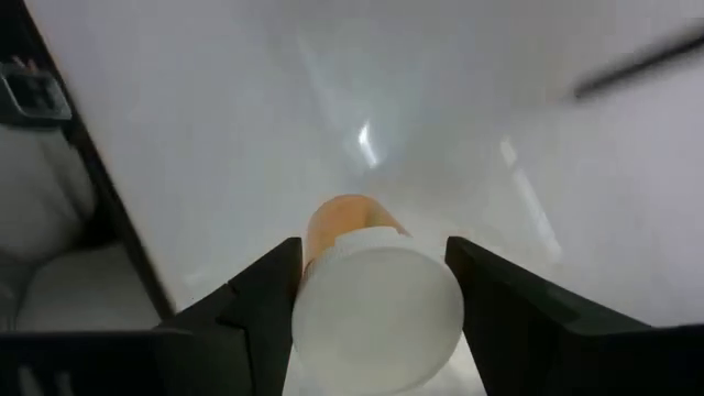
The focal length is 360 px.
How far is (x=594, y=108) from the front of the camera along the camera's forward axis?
0.786ft

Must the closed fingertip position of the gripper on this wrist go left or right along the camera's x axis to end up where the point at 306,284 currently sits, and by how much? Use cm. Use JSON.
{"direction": "left", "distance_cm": 2.1}

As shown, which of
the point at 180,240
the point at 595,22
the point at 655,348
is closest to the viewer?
the point at 655,348

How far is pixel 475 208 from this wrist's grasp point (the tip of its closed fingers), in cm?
17.6

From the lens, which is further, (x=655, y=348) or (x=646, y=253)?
(x=646, y=253)

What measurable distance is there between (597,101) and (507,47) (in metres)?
0.07

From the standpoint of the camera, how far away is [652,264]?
0.801ft

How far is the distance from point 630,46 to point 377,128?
173mm

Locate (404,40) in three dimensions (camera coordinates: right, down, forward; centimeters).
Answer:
(3.9, -11.5, 26.1)

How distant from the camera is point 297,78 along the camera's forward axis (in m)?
0.28

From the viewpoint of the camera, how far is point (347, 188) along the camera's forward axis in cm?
28.4

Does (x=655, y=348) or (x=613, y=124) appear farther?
(x=613, y=124)

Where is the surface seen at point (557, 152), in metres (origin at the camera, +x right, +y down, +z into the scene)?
(0.143, -0.032, 0.248)

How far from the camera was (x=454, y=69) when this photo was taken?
0.26m

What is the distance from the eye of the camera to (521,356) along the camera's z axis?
0.07 m

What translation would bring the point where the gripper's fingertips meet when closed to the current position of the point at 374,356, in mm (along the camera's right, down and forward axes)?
(-5, 19, -24)

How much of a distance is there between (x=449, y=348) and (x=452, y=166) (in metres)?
0.20

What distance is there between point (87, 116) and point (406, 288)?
1.245ft

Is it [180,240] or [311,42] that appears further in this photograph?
[180,240]

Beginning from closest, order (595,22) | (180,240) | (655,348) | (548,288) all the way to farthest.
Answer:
(655,348)
(548,288)
(595,22)
(180,240)

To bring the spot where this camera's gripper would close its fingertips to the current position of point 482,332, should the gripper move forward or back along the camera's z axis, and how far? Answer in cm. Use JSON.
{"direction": "back", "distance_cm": 2.3}

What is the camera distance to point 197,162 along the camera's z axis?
31.2 centimetres

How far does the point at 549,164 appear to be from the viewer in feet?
0.82

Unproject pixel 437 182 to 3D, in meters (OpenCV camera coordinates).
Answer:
(0.064, -0.012, 0.268)

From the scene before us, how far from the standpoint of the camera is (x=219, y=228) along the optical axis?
31.3 cm

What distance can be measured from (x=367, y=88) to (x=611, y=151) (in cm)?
17.4

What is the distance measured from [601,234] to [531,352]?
0.23 meters
